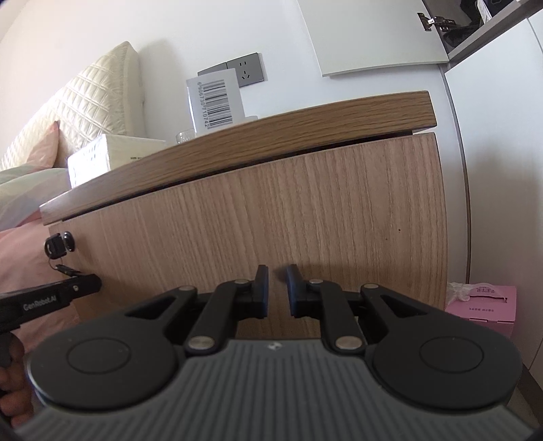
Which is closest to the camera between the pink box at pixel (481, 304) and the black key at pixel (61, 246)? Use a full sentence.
Of the black key at pixel (61, 246) and the pink box at pixel (481, 304), the one nearer the lens is the black key.
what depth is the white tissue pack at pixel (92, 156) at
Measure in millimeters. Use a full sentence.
The distance between the lens and the white tissue pack at pixel (92, 156) is 237 mm.
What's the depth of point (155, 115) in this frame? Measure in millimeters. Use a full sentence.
Along the camera's viewing axis, point (155, 115) is 630 mm out.
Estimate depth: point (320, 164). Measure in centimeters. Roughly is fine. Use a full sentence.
The range from the camera to point (320, 164) is 16 cm.
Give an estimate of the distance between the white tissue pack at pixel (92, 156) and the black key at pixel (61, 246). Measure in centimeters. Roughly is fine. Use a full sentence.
The Euclidean distance from the white tissue pack at pixel (92, 156) to the black key at pixel (61, 246) measures 11 cm.
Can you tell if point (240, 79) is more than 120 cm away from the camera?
No
